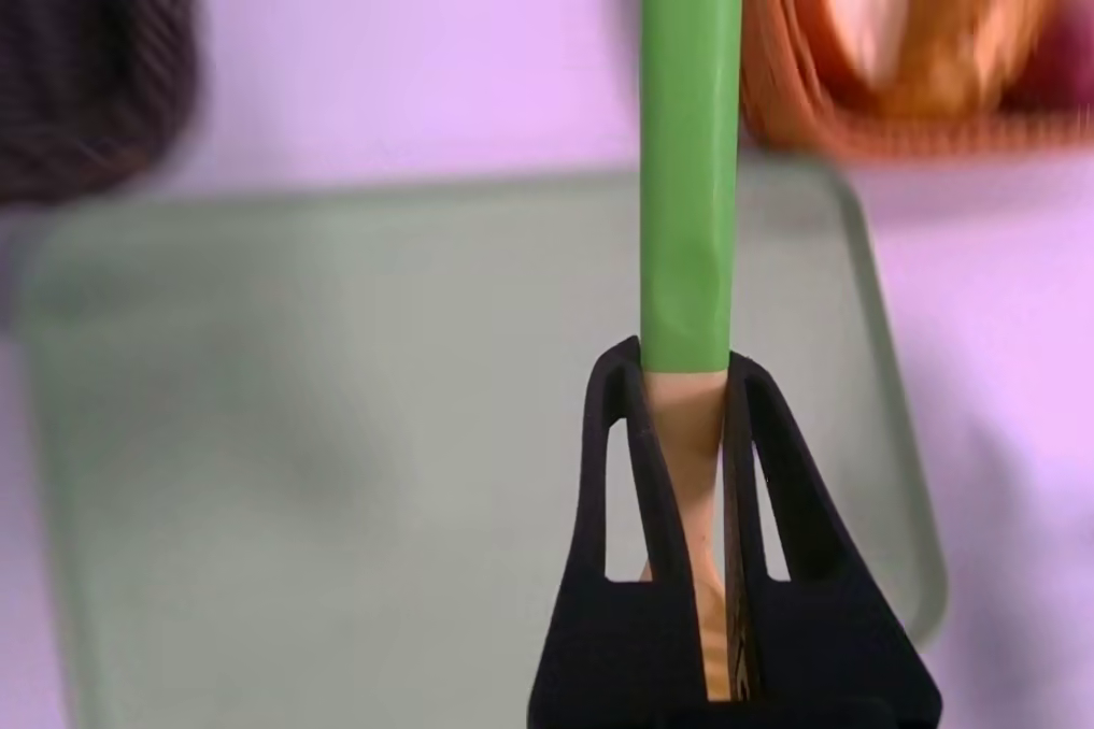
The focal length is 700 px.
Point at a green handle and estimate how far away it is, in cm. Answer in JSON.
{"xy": [688, 79], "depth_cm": 11.3}
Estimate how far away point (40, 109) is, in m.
0.266
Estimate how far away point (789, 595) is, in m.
0.090
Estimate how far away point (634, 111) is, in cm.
36.6
